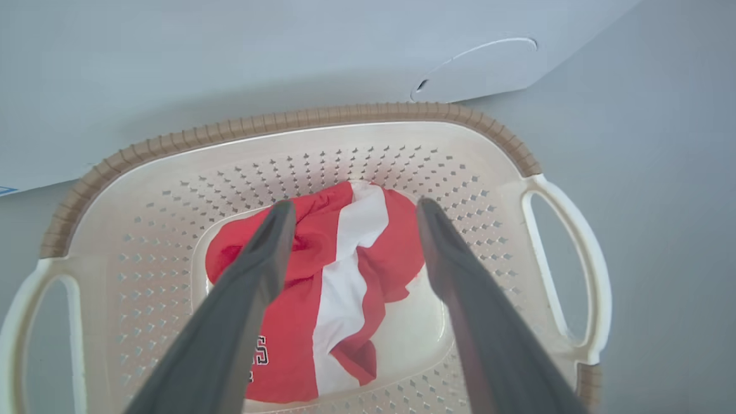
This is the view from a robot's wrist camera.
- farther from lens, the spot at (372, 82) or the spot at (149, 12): spot at (372, 82)
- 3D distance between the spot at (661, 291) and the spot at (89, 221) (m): 0.567
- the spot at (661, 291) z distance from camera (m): 0.377
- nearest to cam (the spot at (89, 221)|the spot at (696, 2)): spot at (89, 221)
